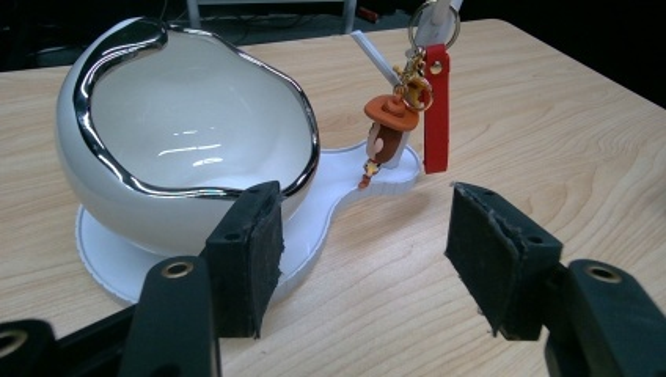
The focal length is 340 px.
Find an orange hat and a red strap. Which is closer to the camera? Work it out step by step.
Orange hat: pixel (387, 110), depth ≈ 22.2 cm
Red strap: pixel (435, 139), depth ≈ 25.5 cm
Compare the depths: 22.2 < 25.5
Answer: orange hat
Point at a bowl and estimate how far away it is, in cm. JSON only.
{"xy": [186, 126], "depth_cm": 23.0}
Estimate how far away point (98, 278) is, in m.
0.193
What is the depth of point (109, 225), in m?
0.164
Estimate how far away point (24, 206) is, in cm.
23.5
